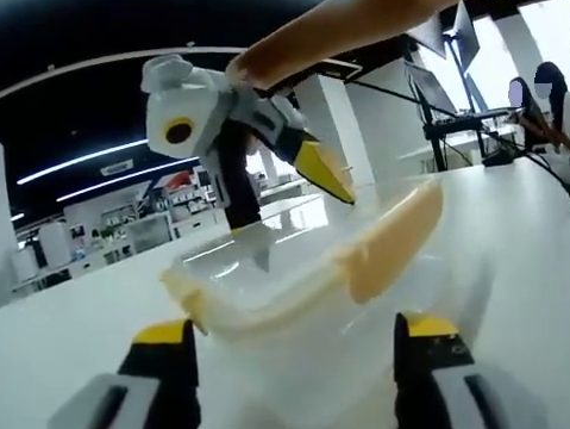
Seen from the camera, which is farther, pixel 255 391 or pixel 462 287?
pixel 462 287

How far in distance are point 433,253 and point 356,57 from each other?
5462 mm

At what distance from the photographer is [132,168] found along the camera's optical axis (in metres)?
4.832

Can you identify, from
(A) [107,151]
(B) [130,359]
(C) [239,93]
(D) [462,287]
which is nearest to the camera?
(B) [130,359]

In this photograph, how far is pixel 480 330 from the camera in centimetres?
10.4

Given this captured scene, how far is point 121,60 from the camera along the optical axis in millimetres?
2087

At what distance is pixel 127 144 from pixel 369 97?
5.072m

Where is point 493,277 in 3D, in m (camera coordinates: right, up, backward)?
(0.162, -0.051, -0.142)

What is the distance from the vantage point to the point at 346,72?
4.715m

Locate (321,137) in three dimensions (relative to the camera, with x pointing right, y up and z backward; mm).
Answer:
(709, 1474, -4649)

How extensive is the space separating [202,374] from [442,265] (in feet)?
0.725

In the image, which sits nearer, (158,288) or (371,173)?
(158,288)

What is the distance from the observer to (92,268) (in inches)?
71.29

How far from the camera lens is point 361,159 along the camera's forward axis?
4.628m

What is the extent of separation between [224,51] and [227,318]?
3.552 metres

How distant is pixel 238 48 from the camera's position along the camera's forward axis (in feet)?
9.373

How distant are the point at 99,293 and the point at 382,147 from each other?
17.010 feet

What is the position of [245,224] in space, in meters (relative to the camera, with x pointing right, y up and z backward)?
(-0.039, -0.010, -0.249)

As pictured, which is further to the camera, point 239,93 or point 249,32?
point 249,32

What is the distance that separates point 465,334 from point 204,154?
0.876 ft

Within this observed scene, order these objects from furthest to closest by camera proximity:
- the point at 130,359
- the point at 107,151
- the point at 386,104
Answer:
1. the point at 386,104
2. the point at 107,151
3. the point at 130,359

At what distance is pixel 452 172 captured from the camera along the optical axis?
1.902ft

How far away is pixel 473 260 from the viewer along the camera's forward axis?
0.178 meters
